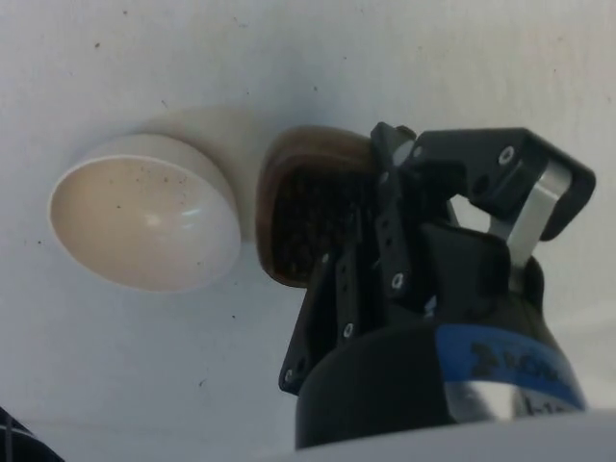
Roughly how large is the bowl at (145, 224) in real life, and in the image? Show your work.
True size ≈ 11.5 cm
Edge pixels: (48, 212), (237, 212)
Apparent size = 237 - 48 = 189 px
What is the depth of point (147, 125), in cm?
38.1
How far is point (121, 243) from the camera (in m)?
0.417
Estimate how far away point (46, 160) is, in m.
0.404
